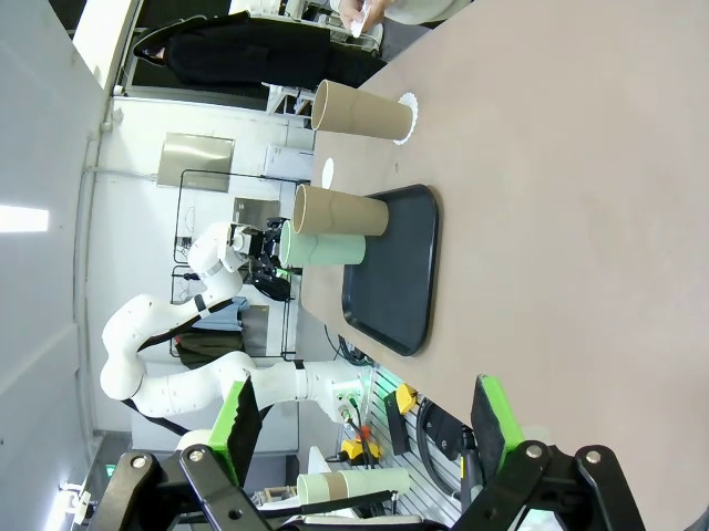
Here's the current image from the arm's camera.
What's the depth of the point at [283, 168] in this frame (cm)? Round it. 434 centimetres
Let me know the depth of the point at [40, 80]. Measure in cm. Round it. 196 centimetres
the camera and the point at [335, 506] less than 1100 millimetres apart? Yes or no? yes
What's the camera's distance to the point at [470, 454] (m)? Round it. 0.61 metres
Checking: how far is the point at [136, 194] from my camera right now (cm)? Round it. 385 centimetres
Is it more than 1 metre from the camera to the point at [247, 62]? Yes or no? yes
